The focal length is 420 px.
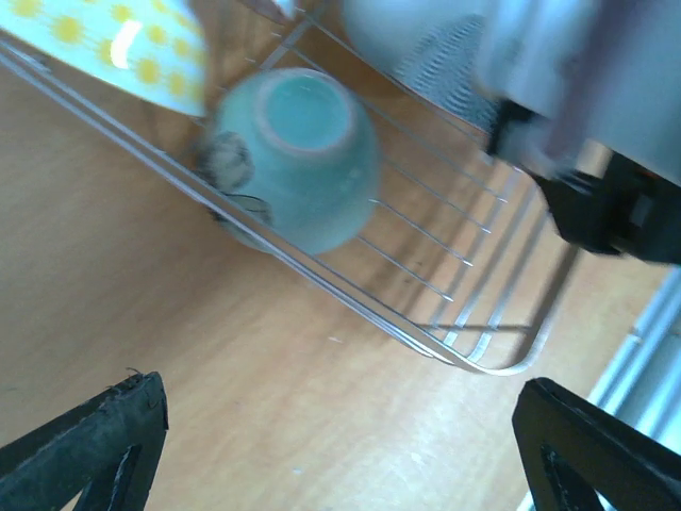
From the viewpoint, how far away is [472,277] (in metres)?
0.307

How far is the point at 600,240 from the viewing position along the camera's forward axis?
0.149 m

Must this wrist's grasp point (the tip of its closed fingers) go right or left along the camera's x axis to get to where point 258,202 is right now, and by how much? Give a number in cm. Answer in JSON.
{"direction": "left", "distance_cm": 3.9}

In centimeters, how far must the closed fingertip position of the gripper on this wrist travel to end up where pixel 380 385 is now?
18.8

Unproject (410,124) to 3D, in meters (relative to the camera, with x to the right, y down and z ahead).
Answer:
(0.058, -0.102, 0.331)

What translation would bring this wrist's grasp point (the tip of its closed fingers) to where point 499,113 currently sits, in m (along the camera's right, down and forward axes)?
(0.044, -0.072, 0.019)

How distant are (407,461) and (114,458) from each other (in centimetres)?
22.7

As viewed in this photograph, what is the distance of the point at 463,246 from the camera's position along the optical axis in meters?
0.312

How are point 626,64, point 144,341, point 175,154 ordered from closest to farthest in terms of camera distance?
point 626,64, point 144,341, point 175,154

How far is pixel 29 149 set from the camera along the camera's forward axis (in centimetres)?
27.0

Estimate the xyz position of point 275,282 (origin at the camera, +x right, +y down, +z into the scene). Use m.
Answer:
(-0.041, 0.020, 0.278)

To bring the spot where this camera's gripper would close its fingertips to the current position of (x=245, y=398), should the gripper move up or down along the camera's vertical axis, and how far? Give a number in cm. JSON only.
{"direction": "down", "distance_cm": 5.6}

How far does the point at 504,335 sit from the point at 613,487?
0.825 feet

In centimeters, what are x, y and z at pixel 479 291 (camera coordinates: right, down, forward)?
(10.4, 2.8, 30.5)

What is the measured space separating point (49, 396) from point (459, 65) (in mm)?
280

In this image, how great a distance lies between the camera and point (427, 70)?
0.196 m

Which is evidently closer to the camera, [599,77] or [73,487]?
[73,487]

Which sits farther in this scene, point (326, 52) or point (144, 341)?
point (326, 52)

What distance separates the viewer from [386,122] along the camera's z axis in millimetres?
327

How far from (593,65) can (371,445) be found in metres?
0.236

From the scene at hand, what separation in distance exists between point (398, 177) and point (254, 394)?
0.605 feet

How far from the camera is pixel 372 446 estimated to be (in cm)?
26.2

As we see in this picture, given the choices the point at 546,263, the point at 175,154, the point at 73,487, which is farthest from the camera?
the point at 546,263

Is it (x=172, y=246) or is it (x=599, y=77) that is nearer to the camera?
(x=599, y=77)

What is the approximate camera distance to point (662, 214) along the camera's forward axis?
5.15 inches

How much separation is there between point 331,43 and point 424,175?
0.133 meters

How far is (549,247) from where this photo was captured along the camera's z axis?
32.6 cm
